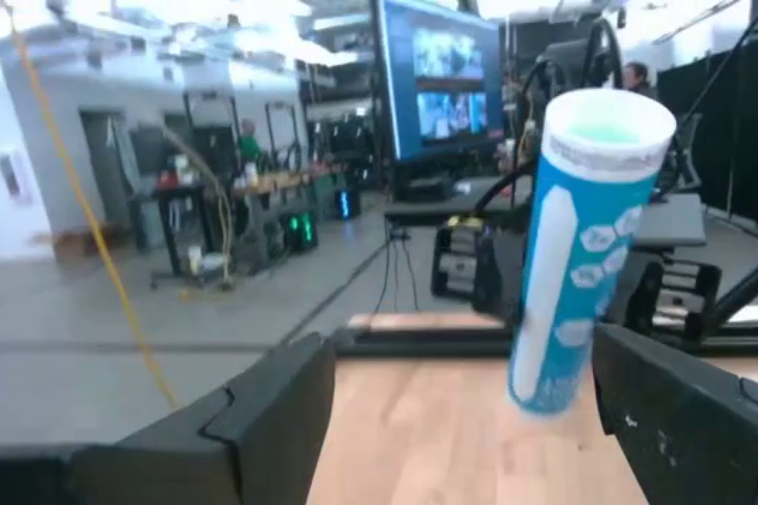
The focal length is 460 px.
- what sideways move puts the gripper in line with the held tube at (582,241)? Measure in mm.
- My estimate is 61 mm to the right.
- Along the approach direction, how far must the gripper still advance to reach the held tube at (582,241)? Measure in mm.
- Close to 92 mm.
